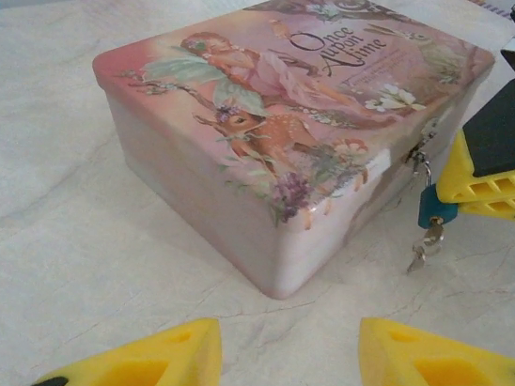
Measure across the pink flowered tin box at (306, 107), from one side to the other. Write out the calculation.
Physical size ≈ 18.7 cm
Edge pixels: (219, 17), (392, 195)
Apparent size = √((392 − 219)² + (195 − 17)²) = 248 px
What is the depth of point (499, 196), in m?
0.18
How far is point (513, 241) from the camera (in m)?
0.28
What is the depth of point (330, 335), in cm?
21.4
